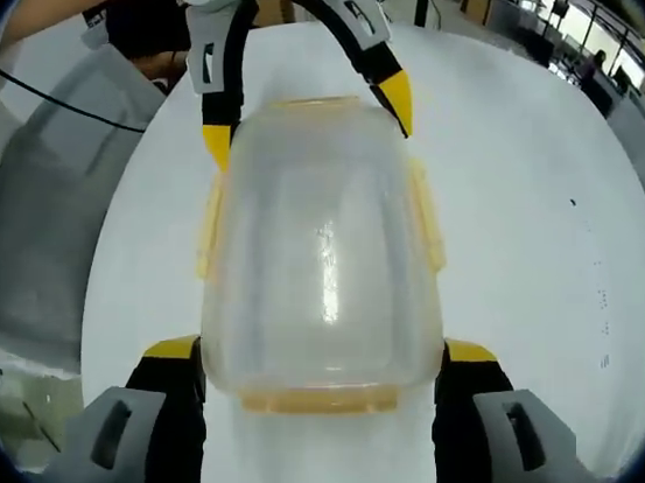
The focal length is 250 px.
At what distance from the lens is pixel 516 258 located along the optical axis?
172 mm

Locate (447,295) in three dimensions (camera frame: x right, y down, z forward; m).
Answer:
(0.094, 0.041, 0.167)

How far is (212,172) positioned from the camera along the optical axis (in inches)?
8.81

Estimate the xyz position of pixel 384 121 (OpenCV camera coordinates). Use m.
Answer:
(0.040, -0.076, 0.142)

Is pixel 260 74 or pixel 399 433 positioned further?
pixel 260 74

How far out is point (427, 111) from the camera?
246 millimetres

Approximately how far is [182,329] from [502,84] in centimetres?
57.3

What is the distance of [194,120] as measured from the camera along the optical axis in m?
0.263

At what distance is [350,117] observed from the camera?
0.469 feet

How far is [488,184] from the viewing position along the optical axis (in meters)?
0.203

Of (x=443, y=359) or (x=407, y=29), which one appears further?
(x=407, y=29)

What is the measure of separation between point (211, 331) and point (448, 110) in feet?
1.073

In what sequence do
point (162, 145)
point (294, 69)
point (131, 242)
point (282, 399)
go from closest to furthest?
1. point (282, 399)
2. point (131, 242)
3. point (162, 145)
4. point (294, 69)

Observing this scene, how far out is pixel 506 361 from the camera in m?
0.141

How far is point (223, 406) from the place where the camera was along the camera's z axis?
0.142 meters

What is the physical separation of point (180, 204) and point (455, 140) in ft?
0.967

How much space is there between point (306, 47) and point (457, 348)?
46.1cm

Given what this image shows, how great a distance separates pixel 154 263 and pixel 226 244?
13.0 centimetres

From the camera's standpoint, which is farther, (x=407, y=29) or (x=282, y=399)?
(x=407, y=29)

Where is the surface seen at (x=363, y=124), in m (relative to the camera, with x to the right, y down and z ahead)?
(0.026, -0.073, 0.142)

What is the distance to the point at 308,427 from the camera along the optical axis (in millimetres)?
136

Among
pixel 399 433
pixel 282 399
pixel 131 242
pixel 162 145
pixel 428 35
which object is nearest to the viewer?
pixel 282 399
